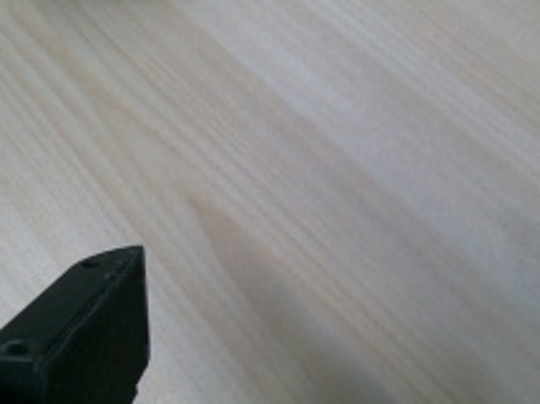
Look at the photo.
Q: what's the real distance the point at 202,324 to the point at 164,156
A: 2.0 inches
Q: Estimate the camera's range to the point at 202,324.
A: 5.5 inches
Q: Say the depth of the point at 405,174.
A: 5.7 inches
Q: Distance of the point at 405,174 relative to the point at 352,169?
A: 0.6 inches
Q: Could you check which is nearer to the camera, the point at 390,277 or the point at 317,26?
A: the point at 390,277
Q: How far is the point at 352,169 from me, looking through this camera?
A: 5.8 inches
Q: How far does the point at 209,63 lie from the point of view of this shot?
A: 6.6 inches
